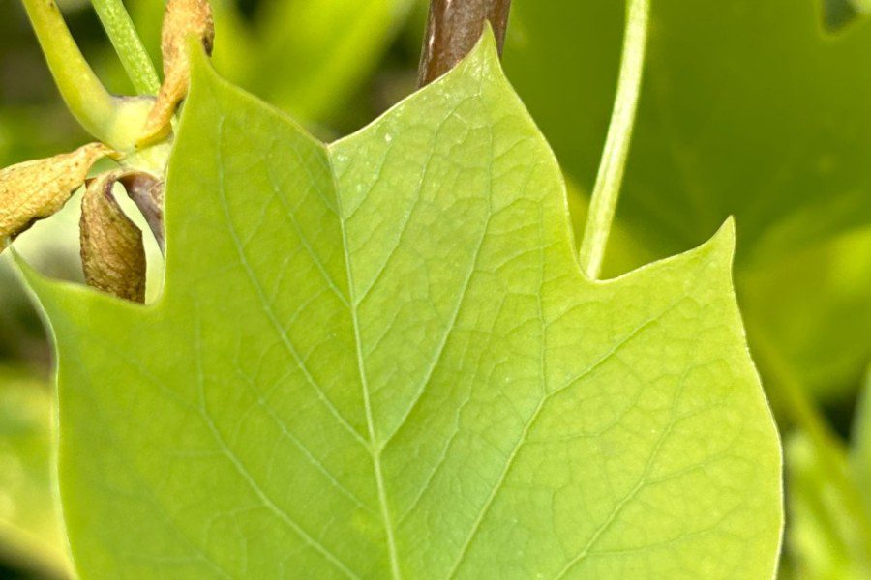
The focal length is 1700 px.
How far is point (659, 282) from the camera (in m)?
0.280
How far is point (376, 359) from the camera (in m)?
0.284
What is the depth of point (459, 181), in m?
0.280
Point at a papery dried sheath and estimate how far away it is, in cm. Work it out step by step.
Position in the image: (111, 243)
Endpoints: (95, 179), (126, 299)
Size in pixels = sqrt((126 - 95)**2 + (299 - 179)**2) = 124 px
Real size ~ 2.1 cm
Distance from the camera = focal length * real size / size in pixels = 1700 * 2.1 / 124 = 28.8 cm
